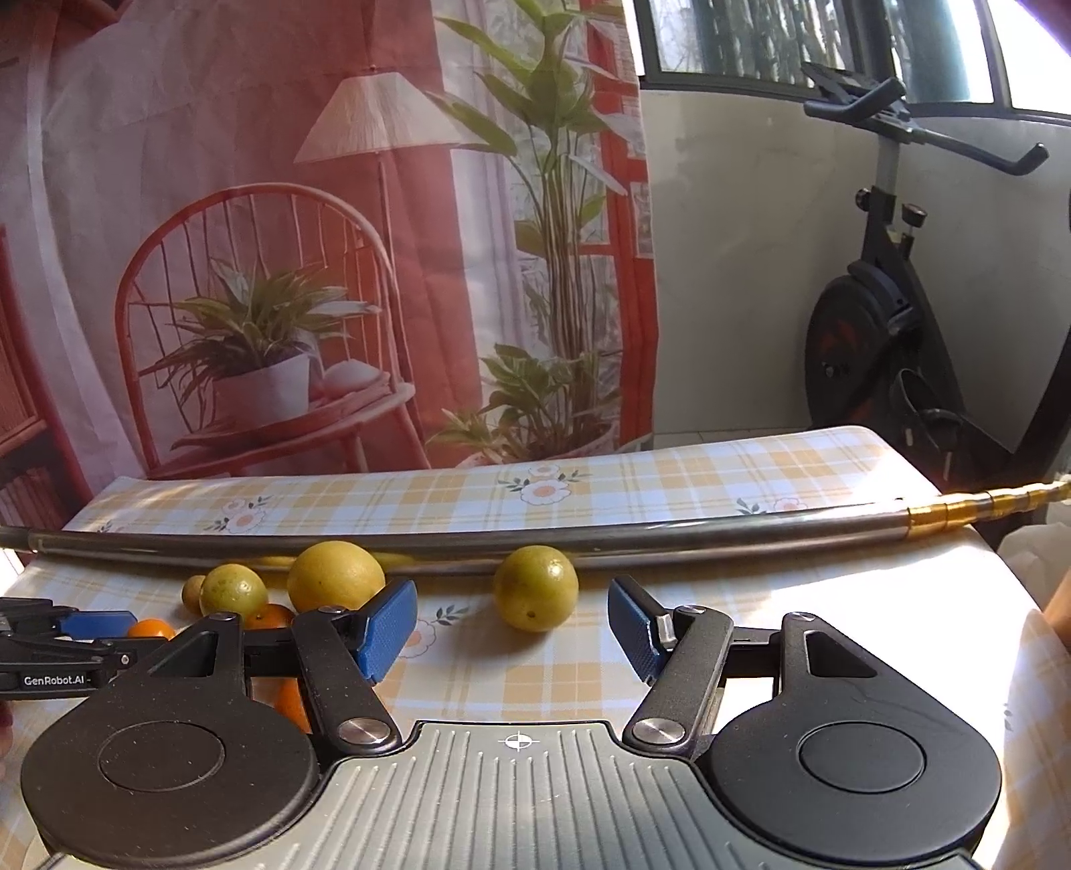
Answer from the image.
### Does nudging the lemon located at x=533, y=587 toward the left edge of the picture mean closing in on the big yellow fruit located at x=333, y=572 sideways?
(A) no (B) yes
(B)

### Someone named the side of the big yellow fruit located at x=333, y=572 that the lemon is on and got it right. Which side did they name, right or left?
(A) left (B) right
(B)

